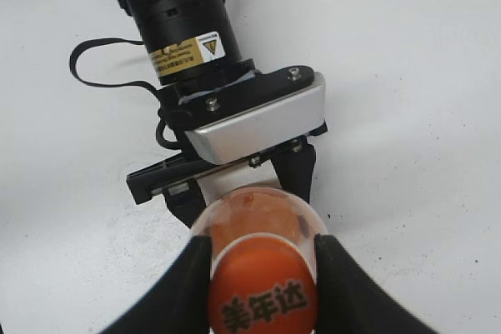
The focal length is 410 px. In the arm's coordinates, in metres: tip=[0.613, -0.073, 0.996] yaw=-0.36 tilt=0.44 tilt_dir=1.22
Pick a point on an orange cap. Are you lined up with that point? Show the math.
Orange cap: at (263, 306)
Going straight down, the gripper lands at: (264, 269)
Error right in the image ~ 0.000 m
Error up in the image ~ -0.004 m
Image right, in the arm's axes = (cos(yaw), sin(yaw)) = (cos(-0.36), sin(-0.36)) = (0.936, -0.352)
Image up, in the arm's axes = (-sin(yaw), cos(yaw)) = (0.352, 0.936)
Move = error right * image right + error up * image up = 0.000 * (0.936, -0.352) + (-0.004) * (0.352, 0.936) = (-0.001, -0.004) m
Target = tip + move = (0.613, -0.073) + (-0.001, -0.004) = (0.612, -0.077) m
Distance to move = sqrt((-0.001)**2 + (-0.004)**2) = 0.004 m
Lined up (within 0.02 m)? 0.004 < 0.02, so yes
